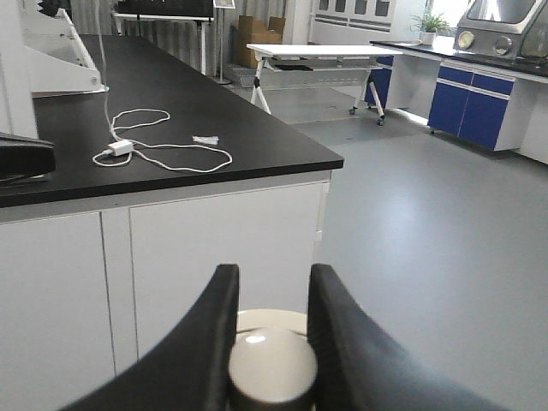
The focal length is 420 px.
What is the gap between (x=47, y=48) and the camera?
164.3 cm

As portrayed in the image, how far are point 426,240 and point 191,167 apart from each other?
66.25 inches

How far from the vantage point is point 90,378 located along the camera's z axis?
1.068 metres

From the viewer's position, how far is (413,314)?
1.729 metres

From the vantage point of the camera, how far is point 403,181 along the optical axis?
10.036ft

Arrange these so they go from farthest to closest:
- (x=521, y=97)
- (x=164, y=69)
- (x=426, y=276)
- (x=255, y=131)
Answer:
(x=521, y=97) > (x=164, y=69) > (x=426, y=276) > (x=255, y=131)

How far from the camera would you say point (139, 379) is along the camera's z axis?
71 mm

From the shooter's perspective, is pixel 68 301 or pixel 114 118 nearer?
pixel 68 301

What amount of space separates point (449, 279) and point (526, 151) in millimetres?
2315

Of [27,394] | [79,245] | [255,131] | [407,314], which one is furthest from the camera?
[407,314]

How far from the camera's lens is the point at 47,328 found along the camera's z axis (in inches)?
37.68

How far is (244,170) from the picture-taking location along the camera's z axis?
100.7 centimetres

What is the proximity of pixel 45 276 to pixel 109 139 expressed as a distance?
1.273 ft

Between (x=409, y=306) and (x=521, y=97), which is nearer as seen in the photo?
(x=409, y=306)

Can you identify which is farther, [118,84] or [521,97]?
[521,97]

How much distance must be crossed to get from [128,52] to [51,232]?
1.943 meters

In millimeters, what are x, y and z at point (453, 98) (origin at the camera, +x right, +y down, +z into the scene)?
(1631, -820, 3870)

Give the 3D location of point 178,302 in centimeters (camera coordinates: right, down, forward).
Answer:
(-24.2, 29.0, 108.8)

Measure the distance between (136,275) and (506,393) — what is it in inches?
48.96

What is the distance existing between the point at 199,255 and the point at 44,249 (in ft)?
1.115

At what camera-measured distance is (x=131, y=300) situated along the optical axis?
102.6 cm

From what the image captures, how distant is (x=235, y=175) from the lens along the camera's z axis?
1002 millimetres

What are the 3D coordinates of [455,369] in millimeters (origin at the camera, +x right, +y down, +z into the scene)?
(632, 624, 1477)
